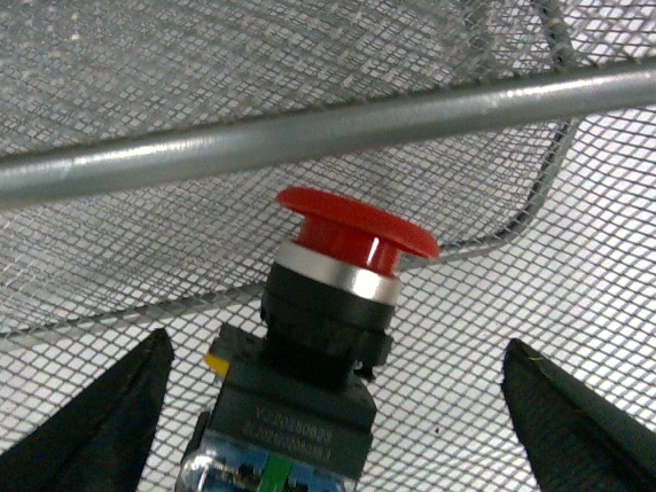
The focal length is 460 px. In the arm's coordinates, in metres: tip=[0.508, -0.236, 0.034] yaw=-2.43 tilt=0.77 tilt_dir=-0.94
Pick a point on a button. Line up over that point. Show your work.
Button: at (318, 336)
Going straight down, the gripper lands at: (328, 334)
Error right in the picture ≈ -0.004 m
Error up in the picture ≈ 0.000 m
Picture right, in the arm's axes = (cos(yaw), sin(yaw)) = (cos(-2.43), sin(-2.43)) = (-0.757, -0.653)
Picture up, in the arm's axes = (-sin(yaw), cos(yaw)) = (0.653, -0.757)
Move = error right * picture right + error up * picture up = -0.004 * (-0.757, -0.653) + 0.000 * (0.653, -0.757) = (0.003, 0.003) m
Target = tip + move = (0.508, -0.236) + (0.003, 0.003) = (0.511, -0.233) m
Length of the move = sqrt(0.003^2 + 0.003^2) = 0.004 m
Lined up to begin with (within 0.02 m)? 0.004 < 0.02, so yes
